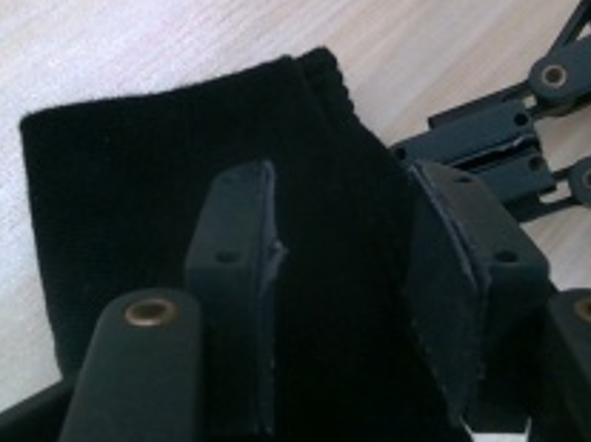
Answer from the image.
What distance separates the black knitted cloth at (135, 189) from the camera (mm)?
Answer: 125 mm.
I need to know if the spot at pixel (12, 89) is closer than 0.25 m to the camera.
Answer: Yes.
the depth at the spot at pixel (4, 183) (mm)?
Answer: 136 mm.
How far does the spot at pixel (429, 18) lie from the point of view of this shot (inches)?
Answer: 6.9 in.
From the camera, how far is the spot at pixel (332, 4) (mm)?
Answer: 168 mm.
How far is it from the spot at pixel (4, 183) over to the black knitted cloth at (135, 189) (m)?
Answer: 0.034 m.
